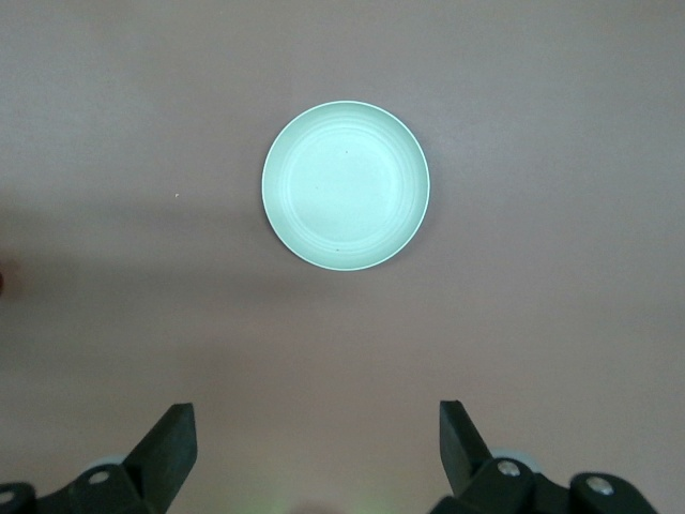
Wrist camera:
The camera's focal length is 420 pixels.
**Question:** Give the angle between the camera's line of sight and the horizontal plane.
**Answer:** 79 deg

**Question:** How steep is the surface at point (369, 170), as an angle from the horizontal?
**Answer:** 1 deg

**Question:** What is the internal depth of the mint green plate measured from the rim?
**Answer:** 15 millimetres

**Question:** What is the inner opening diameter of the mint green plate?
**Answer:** 211 millimetres

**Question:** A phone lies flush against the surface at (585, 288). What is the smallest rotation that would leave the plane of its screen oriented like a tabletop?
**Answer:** 0 deg

